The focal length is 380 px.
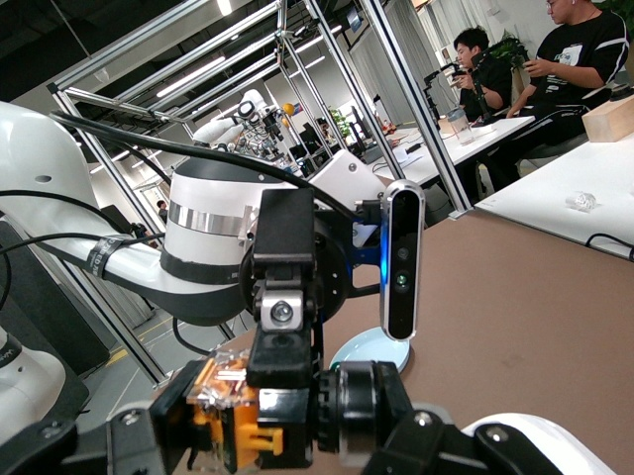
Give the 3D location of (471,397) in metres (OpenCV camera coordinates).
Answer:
(0.237, 0.248, 0.595)

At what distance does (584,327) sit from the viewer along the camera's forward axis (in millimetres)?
601

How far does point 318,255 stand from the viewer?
223 mm

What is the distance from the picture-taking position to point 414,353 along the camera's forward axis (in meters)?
0.75

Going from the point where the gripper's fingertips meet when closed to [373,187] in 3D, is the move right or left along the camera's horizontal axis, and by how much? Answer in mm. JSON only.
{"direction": "right", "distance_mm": 47}

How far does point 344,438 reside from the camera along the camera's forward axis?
0.12m

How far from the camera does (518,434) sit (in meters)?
0.10

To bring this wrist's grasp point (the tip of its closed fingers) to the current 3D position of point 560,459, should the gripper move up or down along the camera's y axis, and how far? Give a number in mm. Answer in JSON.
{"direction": "down", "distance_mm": 117}

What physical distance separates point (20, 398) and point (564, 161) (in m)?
1.44

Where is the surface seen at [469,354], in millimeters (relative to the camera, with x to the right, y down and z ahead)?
(265, 205, 677)

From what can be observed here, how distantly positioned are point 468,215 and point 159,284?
1.09 m

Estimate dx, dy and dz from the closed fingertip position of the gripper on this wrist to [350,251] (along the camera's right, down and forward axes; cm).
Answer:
(2.9, -5.2, 6.8)

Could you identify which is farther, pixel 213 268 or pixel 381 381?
pixel 213 268

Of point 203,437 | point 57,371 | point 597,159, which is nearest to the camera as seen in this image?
point 203,437

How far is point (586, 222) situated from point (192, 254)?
0.89 m

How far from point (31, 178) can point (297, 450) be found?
0.37 meters

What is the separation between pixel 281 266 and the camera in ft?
0.49

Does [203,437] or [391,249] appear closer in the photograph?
[203,437]

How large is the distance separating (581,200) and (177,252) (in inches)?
38.76

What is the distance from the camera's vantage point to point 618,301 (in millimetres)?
614

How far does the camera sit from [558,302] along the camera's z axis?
67.9cm

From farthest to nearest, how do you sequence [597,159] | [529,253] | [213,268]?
[597,159], [529,253], [213,268]

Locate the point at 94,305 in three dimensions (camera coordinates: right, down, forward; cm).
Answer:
(-69.6, 20.5, 117.8)

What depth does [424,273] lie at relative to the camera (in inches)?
40.20

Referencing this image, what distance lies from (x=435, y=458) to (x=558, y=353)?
1.972 ft

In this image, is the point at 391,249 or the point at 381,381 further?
the point at 391,249

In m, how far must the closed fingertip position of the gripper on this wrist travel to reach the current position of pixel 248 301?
0.06
